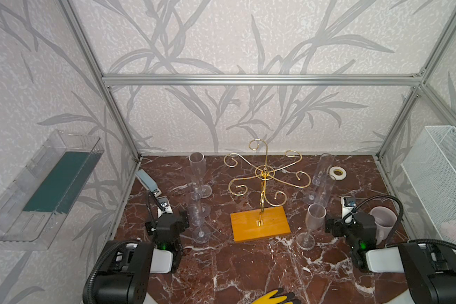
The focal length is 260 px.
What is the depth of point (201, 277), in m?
0.874
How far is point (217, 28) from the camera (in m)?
0.851
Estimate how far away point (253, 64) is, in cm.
94.5
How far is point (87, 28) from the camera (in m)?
0.838
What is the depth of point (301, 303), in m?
0.813
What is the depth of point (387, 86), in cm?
102.0
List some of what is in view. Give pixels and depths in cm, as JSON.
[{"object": "clear wine glass", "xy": [324, 178], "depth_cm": 102.2}, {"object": "clear wine glass", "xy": [198, 209], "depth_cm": 84.0}, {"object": "clear wine glass", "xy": [323, 184], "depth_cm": 97.6}, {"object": "pink item in basket", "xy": [451, 229], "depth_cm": 74.3}, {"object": "yellow wooden rack base", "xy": [247, 225], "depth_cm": 97.7}, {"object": "white tape roll", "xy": [341, 177], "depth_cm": 115.1}]
